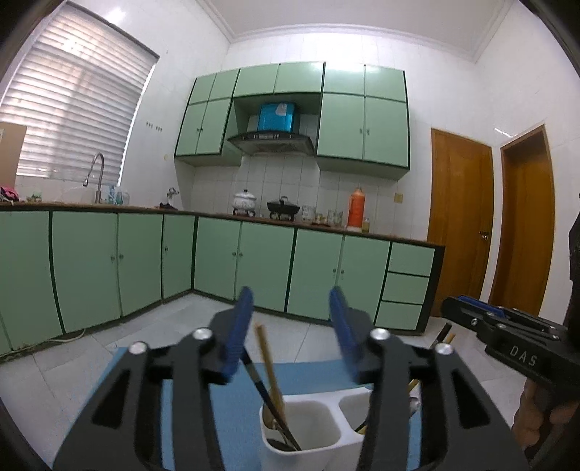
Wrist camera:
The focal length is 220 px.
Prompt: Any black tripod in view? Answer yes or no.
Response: no

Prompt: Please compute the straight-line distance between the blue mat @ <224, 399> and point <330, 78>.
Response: Looks like 2.28 metres.

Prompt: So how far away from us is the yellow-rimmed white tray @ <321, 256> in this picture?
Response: I can't find the yellow-rimmed white tray in this picture.

